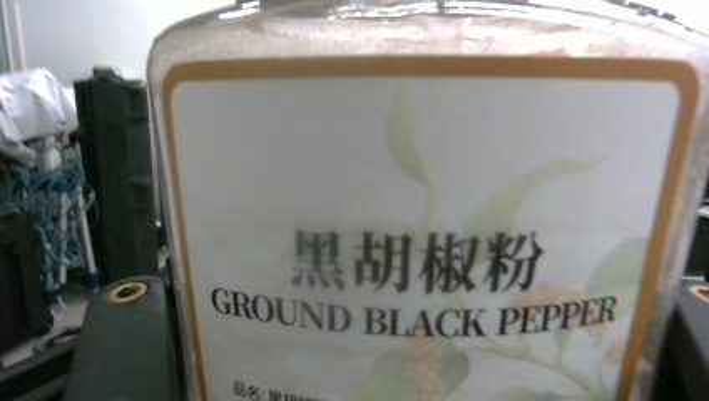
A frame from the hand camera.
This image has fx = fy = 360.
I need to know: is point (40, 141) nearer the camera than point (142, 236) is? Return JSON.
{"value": true}
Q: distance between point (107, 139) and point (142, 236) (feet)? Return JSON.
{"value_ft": 1.9}
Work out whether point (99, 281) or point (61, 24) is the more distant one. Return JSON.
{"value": "point (61, 24)"}
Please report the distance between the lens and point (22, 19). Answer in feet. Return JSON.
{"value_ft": 8.4}
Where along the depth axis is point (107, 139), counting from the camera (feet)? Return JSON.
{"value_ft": 6.2}
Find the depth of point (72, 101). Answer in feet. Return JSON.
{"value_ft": 7.3}
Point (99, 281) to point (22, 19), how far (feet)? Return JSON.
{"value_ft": 6.7}
